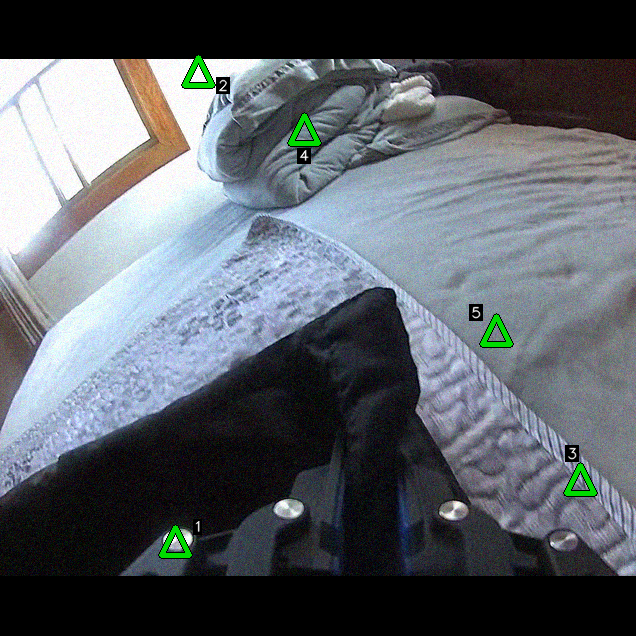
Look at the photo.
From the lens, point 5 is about 10 in away.
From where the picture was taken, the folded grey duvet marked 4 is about 34 in away.
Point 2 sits 64 in from the camera.
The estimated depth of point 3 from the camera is 6 in.
